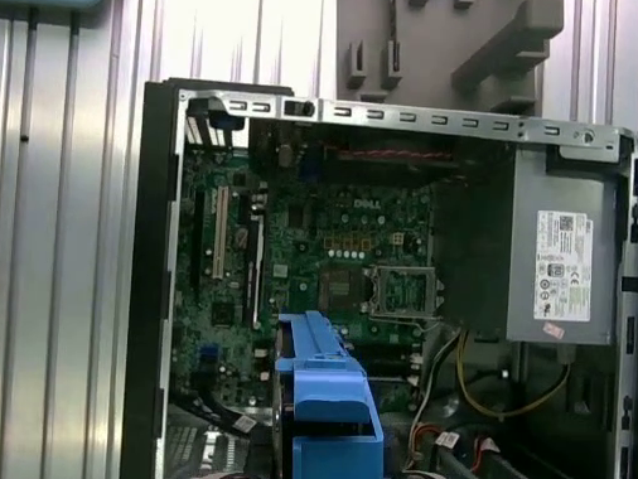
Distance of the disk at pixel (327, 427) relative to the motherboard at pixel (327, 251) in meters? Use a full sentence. The segment joining the motherboard at pixel (327, 251) and the disk at pixel (327, 427) has a length of 0.36 m.
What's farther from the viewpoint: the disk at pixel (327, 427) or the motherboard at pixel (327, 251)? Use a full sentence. Depth comparison of the disk at pixel (327, 427) and the motherboard at pixel (327, 251): the farther is the motherboard.
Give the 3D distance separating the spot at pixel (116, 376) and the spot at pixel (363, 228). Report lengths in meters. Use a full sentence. The spot at pixel (116, 376) and the spot at pixel (363, 228) sit about 0.28 m from each other.
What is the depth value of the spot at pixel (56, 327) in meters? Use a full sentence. From the lens, the spot at pixel (56, 327) is about 0.46 m away.
